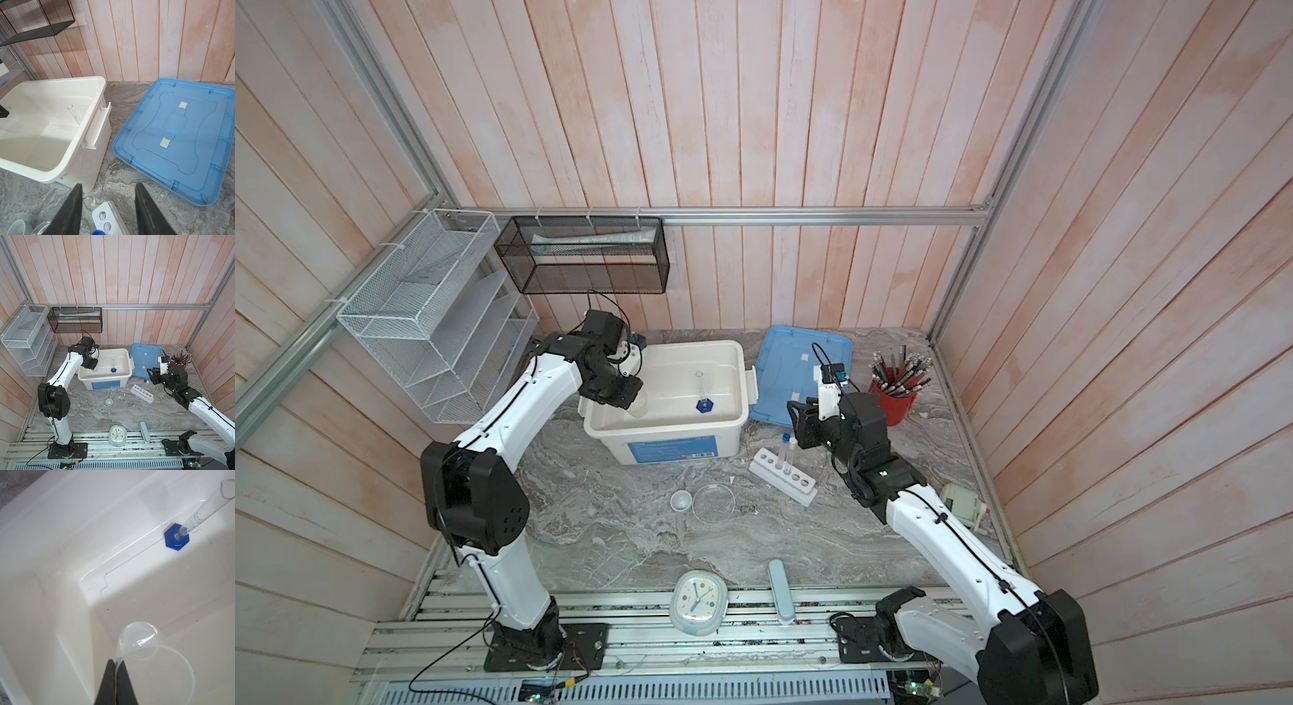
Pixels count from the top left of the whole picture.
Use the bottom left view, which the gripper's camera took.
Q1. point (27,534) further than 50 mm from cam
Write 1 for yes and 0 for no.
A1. 1

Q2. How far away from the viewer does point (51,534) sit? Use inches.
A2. 4.9 in

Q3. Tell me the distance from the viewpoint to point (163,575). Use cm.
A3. 24.7 cm

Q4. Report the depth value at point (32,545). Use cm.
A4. 12.3 cm

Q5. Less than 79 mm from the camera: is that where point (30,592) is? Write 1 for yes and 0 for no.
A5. 0

